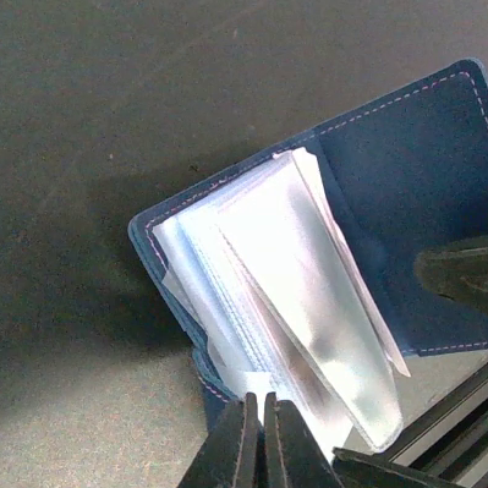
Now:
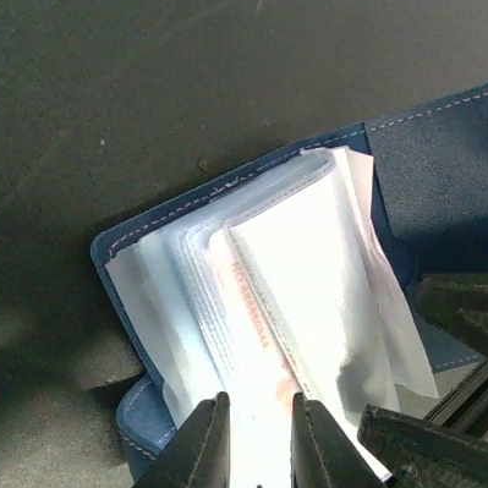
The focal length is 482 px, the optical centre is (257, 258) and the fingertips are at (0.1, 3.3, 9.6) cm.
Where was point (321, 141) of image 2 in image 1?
[288, 144]
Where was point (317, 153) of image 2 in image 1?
[283, 156]
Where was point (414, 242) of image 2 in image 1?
[377, 229]
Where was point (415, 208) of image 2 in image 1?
[374, 197]
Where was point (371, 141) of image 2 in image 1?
[324, 142]
